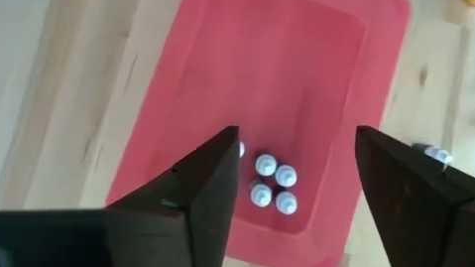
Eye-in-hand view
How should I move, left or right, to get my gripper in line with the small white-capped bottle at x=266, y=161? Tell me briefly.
From what I can see, left.

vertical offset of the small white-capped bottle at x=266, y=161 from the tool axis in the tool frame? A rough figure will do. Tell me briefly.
Go 102 mm down.

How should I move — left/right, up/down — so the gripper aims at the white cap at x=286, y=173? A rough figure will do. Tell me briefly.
The offset is 1 mm left and 110 mm down.

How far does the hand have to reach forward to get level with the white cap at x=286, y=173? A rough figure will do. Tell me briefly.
143 mm more.

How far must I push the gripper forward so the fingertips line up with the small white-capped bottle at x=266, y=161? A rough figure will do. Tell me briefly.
149 mm forward.

